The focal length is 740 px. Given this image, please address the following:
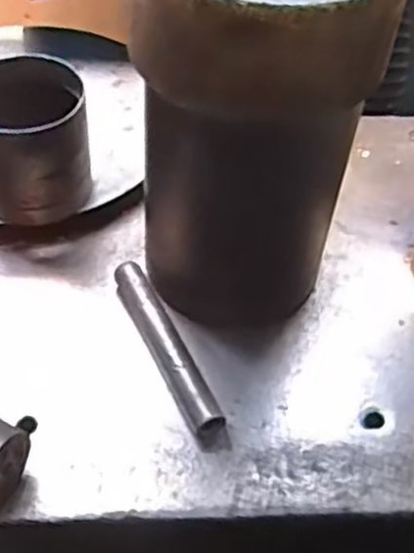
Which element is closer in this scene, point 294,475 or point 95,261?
point 294,475

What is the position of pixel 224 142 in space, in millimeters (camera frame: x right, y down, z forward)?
(10, -76, 422)

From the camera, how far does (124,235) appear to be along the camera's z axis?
1.888 ft

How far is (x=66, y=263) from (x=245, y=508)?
22.7 centimetres

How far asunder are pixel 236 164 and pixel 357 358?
173 millimetres

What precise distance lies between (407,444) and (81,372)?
0.716 feet

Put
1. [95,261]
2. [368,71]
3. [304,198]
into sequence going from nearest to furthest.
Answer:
[368,71] → [304,198] → [95,261]

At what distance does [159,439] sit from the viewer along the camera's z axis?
470mm

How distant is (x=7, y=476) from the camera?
0.426 m

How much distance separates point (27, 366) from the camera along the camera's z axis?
499mm

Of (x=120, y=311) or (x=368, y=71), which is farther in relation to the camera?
(x=120, y=311)

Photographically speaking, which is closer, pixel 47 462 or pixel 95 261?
pixel 47 462

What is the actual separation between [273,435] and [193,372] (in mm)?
65

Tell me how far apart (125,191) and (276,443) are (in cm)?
23.1

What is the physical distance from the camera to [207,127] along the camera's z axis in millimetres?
417

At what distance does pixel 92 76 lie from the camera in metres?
0.672

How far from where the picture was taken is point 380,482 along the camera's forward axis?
1.510ft

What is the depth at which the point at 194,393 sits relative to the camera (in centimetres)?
46.9

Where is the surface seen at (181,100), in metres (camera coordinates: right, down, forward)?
(-0.014, -0.095, 0.403)

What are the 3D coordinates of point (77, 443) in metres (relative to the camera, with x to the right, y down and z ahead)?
(-0.082, 0.106, 0.466)

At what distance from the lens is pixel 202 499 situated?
1.461 feet

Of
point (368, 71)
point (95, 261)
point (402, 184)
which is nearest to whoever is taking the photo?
point (368, 71)

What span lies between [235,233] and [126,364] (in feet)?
0.392
